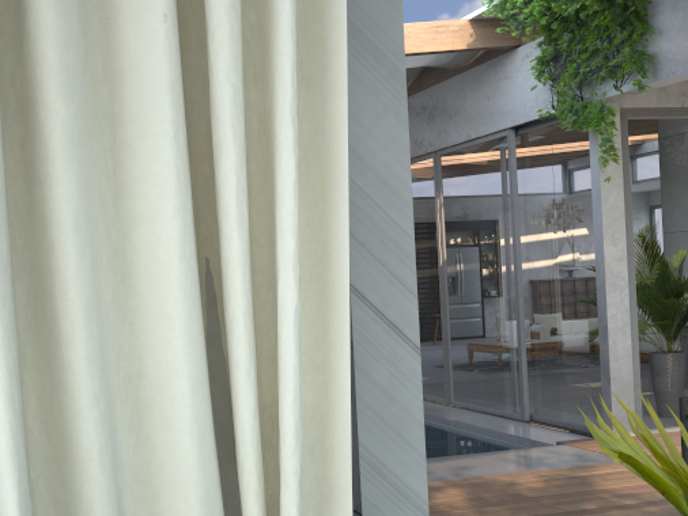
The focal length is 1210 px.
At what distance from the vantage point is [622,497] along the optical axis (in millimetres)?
7172

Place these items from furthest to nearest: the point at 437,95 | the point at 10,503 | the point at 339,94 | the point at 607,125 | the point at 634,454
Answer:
the point at 437,95
the point at 607,125
the point at 339,94
the point at 10,503
the point at 634,454

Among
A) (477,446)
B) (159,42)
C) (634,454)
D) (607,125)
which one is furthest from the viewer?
(477,446)

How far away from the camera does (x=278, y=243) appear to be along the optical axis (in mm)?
2116

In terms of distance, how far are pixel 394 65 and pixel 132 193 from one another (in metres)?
0.60

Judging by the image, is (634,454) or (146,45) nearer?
(634,454)

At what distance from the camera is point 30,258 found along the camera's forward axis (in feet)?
6.67

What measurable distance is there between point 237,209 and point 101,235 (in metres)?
0.24

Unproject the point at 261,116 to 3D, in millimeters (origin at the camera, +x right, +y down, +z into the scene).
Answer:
(-149, -257, 2195)

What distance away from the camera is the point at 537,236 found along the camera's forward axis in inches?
432

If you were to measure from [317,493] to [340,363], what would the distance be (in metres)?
0.25

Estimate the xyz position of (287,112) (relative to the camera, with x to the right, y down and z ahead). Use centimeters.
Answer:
(-10, -25, 210)

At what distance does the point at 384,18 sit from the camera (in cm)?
235

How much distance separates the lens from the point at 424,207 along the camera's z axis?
13356mm

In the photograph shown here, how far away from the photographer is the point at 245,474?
2.11 m

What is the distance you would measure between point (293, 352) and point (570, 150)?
8.56m

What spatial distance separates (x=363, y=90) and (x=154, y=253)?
55 cm

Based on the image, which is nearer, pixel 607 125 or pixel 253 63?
pixel 253 63

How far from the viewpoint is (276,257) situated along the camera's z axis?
7.00ft

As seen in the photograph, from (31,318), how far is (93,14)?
0.53 m

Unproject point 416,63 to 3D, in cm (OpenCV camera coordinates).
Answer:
(71, -191, 1187)

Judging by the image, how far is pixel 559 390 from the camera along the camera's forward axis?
421 inches
